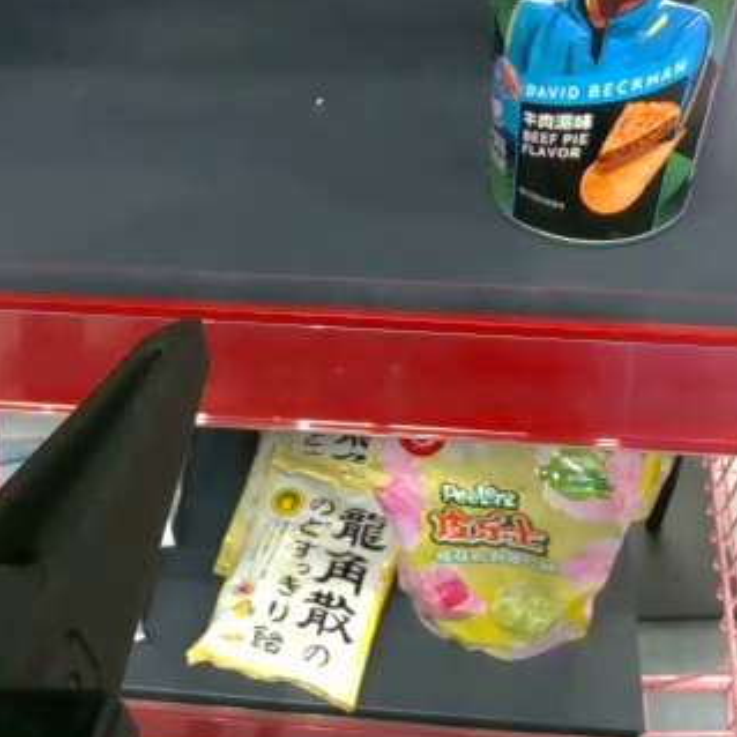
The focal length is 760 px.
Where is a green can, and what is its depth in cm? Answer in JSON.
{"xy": [611, 19], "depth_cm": 18.6}
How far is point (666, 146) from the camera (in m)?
0.212
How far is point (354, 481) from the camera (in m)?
0.637
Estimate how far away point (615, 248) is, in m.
0.233
